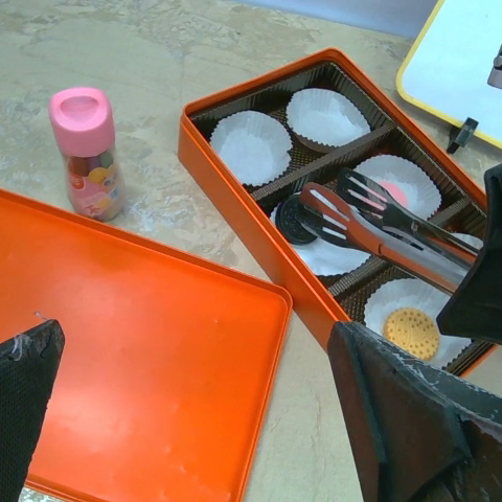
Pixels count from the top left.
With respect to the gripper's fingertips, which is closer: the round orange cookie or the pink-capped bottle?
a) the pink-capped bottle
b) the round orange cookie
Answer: a)
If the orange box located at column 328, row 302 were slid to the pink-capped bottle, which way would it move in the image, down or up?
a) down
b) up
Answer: b)
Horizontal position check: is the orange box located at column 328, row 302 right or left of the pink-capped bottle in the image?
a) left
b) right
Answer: b)
